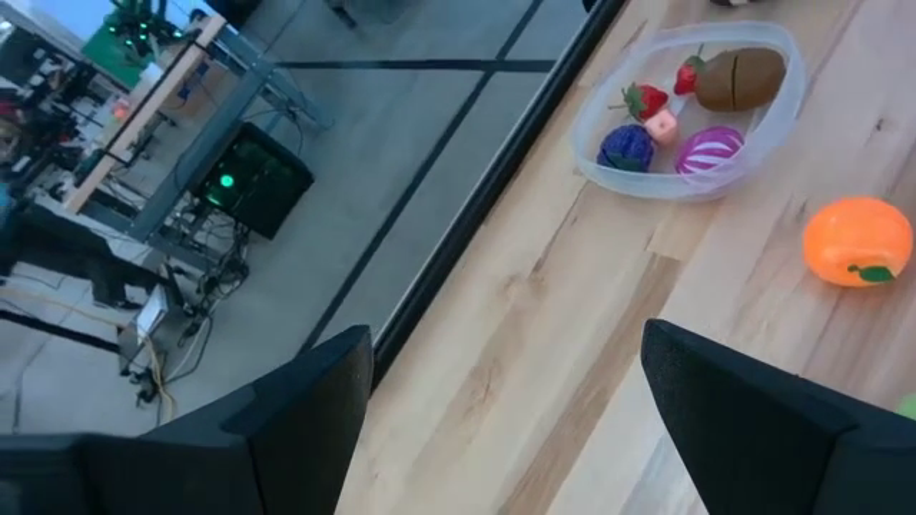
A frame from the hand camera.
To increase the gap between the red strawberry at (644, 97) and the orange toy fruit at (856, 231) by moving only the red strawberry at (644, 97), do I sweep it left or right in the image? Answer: left
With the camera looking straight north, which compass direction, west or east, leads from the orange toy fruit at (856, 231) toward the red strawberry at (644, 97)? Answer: west
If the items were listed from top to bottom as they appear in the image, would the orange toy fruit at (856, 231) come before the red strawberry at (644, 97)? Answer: no
